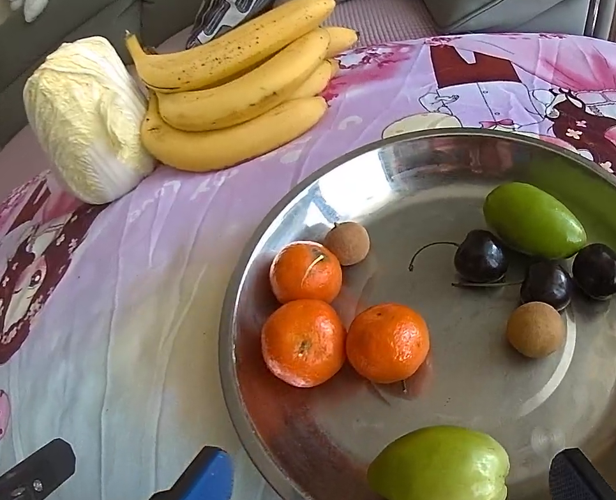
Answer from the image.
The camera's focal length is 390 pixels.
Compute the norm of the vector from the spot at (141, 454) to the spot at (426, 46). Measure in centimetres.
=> 45.6 cm
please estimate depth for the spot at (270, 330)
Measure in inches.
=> 6.7 in
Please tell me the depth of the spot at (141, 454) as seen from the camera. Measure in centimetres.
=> 18.4 cm
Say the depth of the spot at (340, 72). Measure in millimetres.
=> 400 mm
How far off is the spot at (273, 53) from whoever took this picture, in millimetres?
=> 315 mm
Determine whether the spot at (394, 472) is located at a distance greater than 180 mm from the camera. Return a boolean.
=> false
